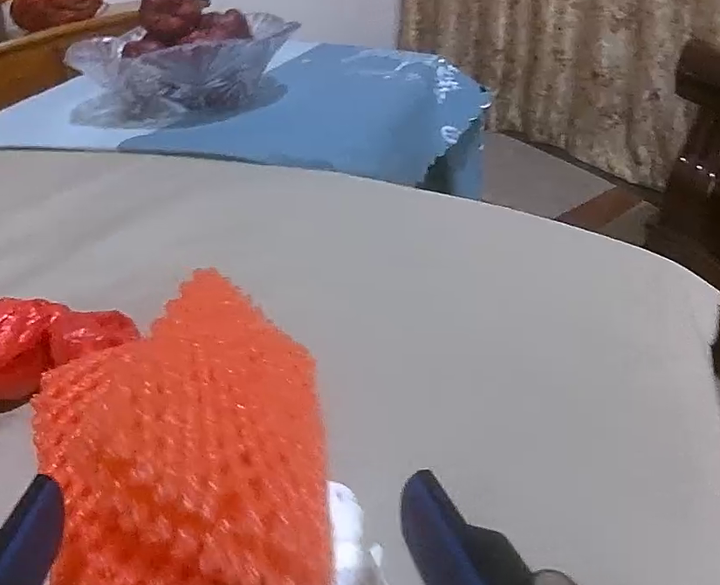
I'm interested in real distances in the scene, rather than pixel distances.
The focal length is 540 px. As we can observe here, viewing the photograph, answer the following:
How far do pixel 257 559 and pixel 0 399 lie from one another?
15.4 cm

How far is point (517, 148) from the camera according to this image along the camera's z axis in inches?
79.70

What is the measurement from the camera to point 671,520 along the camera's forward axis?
177mm

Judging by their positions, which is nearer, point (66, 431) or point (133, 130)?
point (66, 431)

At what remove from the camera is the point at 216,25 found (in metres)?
0.53

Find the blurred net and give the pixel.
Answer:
[185, 464]

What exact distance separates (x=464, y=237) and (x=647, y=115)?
179.7 centimetres

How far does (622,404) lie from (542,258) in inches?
4.73

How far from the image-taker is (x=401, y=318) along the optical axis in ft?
0.87

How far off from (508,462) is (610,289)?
6.18 inches

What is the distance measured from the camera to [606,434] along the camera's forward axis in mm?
213

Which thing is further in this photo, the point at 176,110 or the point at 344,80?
the point at 344,80

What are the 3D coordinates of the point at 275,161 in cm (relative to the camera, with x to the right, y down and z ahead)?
(-6.5, -10.5, 42.0)

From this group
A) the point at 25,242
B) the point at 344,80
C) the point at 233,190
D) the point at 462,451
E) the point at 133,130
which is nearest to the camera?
the point at 462,451

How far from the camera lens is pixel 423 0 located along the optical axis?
7.101 feet

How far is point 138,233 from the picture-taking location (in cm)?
32.5

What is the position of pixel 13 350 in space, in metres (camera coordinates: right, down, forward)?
(-0.140, 0.022, 0.185)

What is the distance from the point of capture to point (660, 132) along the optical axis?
5.497ft
